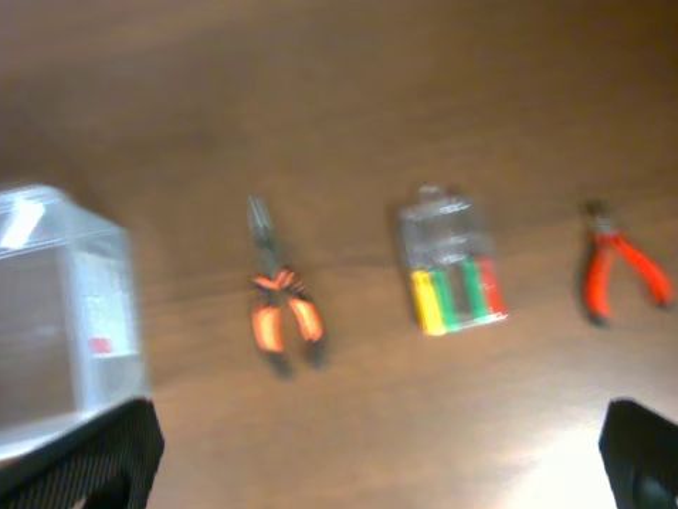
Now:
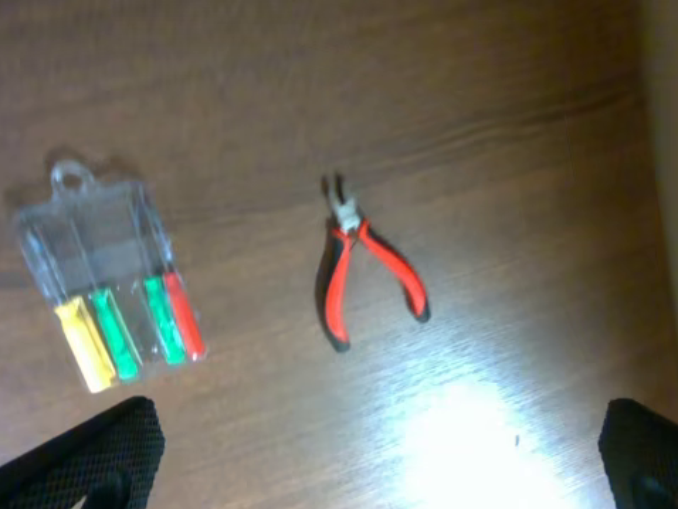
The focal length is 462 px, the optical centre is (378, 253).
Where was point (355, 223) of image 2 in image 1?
[612, 231]
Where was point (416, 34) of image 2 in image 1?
[644, 111]
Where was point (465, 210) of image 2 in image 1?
out of view
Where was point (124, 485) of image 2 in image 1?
on the gripper
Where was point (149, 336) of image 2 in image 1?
[468, 301]
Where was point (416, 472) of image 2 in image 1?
hidden
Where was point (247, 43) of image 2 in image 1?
[535, 119]
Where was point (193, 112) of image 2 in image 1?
[501, 159]
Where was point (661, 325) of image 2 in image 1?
out of view
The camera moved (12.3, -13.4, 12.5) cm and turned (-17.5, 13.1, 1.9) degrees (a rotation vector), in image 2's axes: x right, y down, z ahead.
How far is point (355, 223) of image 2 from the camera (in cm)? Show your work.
Same point in image 1: (612, 231)
Lens distortion: small
Without the rotation = (612, 231) rotated by (17.5, -13.1, -1.9) degrees = (498, 85)
Shift in x = 498 − 355 = 143 px
Pixels from centre = 498 − 378 = 120 px
Depth = (focal length × move right − pixels from centre × move ahead) / shift = (462 × 12.3 − 120 × 12.5) / 143 = (5682.6 − 1500) / 143 = 4182.6 / 143 = 29.2 cm
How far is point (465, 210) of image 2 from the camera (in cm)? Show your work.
Same point in image 1: out of view, so can't triangulate
Estimated depth ≈ 31.7 cm
